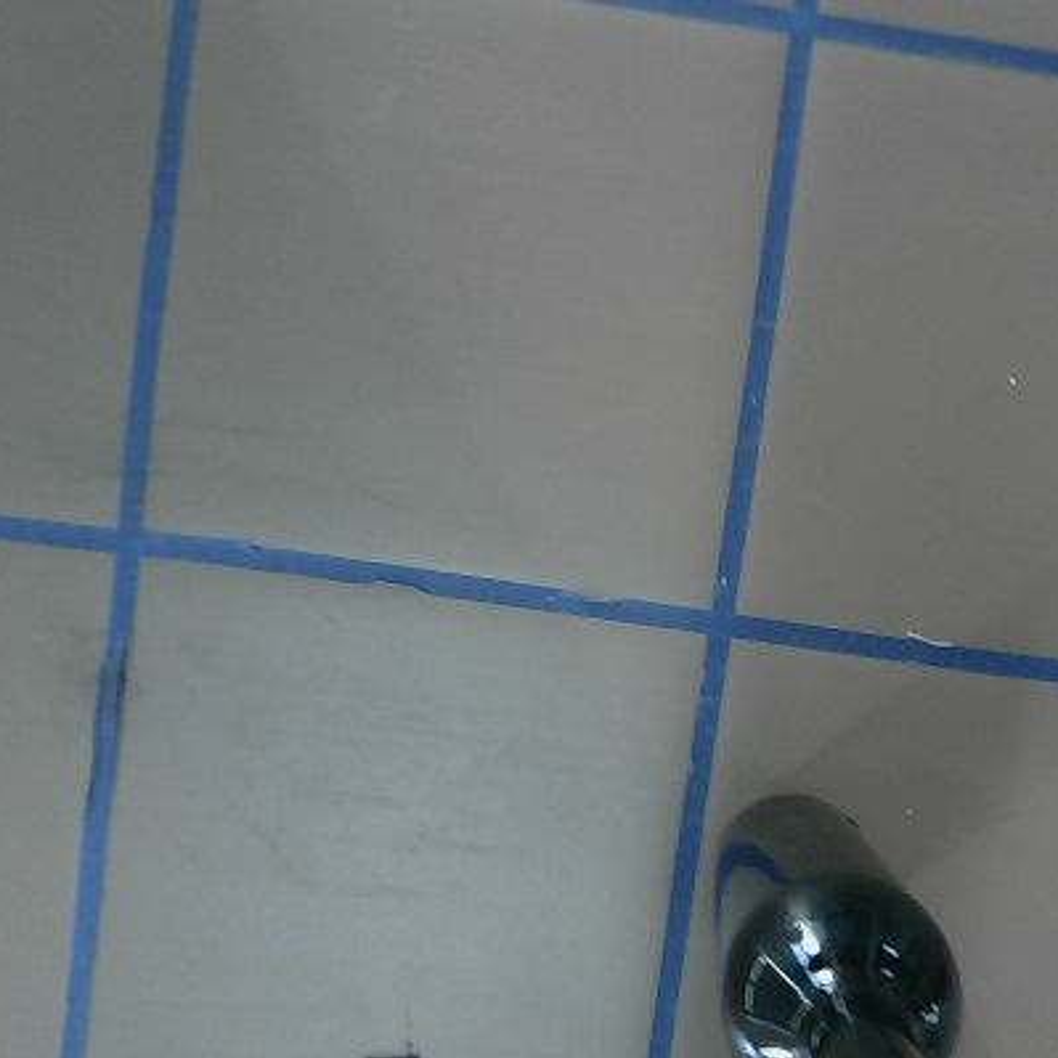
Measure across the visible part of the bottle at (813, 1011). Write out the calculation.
Physical size: about 6.8 cm
Opposite edges: (726, 1017), (959, 1001)
Apparent size = sqrt((959 - 726)^2 + (1017 - 1001)^2) = 234 px
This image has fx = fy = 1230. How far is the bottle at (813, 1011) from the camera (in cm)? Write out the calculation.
Depth = focal length * physical size / apparent size = 1230 * 6.8 / 234 = 35.7 cm
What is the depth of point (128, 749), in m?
0.499
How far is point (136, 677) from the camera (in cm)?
49.7
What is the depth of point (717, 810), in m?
0.506
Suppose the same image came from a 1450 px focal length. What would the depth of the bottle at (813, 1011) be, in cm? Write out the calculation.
Depth = focal length * physical size / apparent size = 1450 * 6.8 / 234 = 42.1 cm
